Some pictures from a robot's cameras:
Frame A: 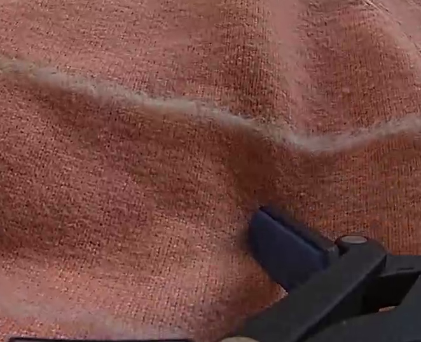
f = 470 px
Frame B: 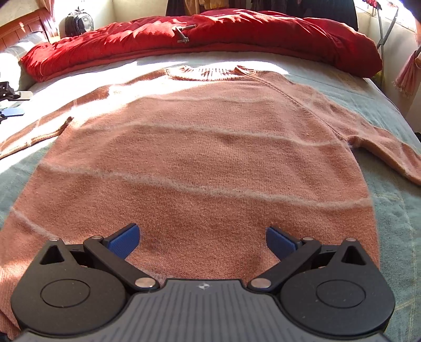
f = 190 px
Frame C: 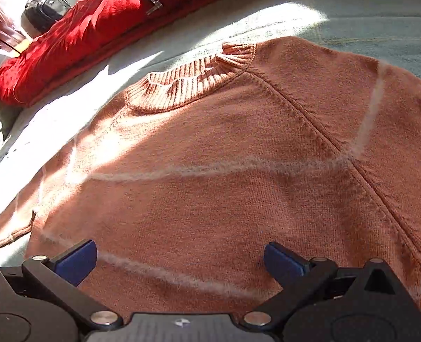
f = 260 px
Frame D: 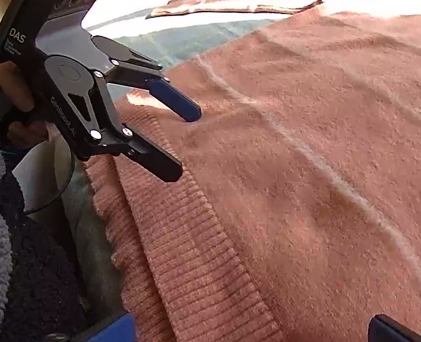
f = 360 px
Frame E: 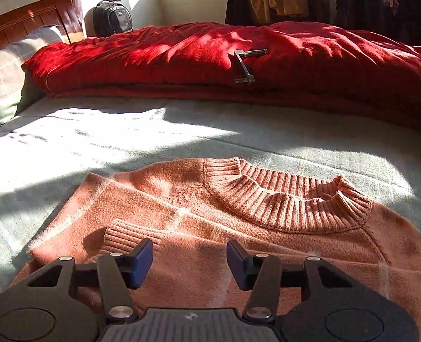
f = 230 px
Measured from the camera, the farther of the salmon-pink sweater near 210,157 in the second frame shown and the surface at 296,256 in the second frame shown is the salmon-pink sweater near 210,157 in the second frame shown.
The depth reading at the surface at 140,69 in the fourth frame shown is 31.7 cm.
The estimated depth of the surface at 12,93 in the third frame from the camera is 86.5 cm.
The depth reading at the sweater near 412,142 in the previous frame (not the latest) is 22.3 cm.
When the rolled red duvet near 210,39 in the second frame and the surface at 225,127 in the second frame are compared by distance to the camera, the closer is the surface at 225,127 in the second frame.
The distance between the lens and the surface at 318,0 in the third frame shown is 27.3 cm.
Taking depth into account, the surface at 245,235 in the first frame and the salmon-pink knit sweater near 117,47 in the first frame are 9.1 cm apart.
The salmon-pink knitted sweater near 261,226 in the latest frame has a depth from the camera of 22.0 cm.
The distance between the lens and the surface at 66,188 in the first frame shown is 14.3 cm.
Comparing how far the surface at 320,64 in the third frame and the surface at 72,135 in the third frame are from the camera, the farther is the surface at 72,135 in the third frame.
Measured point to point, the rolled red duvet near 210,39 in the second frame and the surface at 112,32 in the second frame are 45.0 cm apart.
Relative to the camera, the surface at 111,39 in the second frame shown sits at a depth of 57.1 cm.
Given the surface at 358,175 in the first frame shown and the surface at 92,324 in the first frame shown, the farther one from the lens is the surface at 358,175 in the first frame shown.
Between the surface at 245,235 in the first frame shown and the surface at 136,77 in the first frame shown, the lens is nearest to the surface at 245,235 in the first frame shown.
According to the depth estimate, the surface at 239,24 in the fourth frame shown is 52.3 cm from the camera.
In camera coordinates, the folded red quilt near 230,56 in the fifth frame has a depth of 48.0 cm.
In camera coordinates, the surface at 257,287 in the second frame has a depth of 5.5 cm.
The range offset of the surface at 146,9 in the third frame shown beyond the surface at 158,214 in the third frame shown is 26.4 cm.
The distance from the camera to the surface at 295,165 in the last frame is 28.9 cm.
